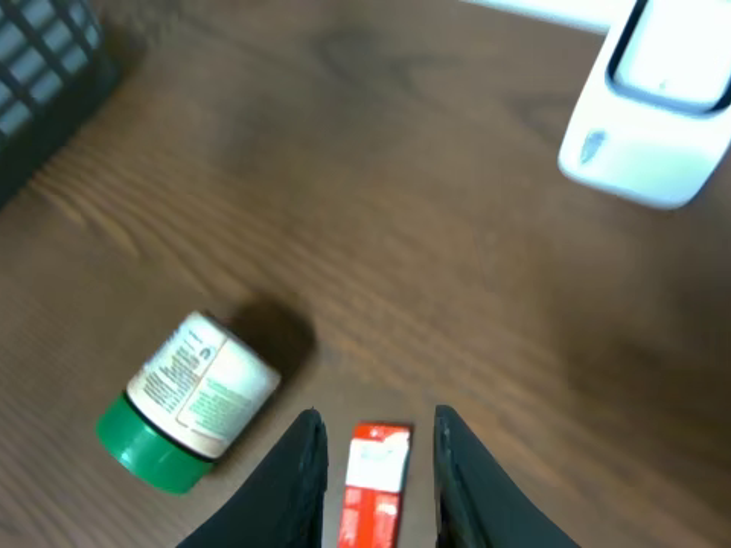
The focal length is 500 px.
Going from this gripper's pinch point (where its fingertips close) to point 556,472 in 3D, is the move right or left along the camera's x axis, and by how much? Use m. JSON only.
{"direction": "right", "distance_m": 0.106}

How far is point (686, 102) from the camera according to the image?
0.29 metres

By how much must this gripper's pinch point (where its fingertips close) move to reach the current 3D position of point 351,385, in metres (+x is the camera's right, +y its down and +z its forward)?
(-0.009, 0.036, 0.216)

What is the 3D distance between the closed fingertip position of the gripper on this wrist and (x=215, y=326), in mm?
195

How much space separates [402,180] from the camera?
0.37m

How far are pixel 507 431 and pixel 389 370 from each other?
3.10 inches

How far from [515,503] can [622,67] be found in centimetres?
31.9

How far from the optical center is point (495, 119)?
384mm

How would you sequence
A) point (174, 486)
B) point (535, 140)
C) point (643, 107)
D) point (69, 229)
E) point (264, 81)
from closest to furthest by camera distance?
1. point (174, 486)
2. point (643, 107)
3. point (535, 140)
4. point (69, 229)
5. point (264, 81)

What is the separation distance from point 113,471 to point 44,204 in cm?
23.9

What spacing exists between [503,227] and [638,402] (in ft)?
0.45

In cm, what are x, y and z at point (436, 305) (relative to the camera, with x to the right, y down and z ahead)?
(4.7, 2.0, 32.6)

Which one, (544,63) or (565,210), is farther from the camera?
(544,63)

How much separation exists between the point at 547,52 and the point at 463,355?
0.886 feet

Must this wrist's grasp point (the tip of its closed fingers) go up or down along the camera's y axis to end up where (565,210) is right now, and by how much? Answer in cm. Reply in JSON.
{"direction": "up", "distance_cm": 7.8}

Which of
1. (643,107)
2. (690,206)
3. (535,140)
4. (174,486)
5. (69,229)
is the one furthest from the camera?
(69,229)

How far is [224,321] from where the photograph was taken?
0.34 m

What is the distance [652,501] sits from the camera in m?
0.26

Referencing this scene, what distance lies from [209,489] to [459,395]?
161 millimetres

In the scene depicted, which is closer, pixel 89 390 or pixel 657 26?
pixel 657 26

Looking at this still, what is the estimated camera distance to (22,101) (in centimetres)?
38.5

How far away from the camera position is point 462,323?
318 millimetres

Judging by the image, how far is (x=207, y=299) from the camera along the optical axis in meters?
0.35

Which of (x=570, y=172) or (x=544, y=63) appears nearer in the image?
(x=570, y=172)

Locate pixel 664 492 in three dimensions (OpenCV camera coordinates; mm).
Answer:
(160, 117, 261)

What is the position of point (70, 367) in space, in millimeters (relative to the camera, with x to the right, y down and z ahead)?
(-207, 66, 346)

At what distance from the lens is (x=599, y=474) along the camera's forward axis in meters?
0.27
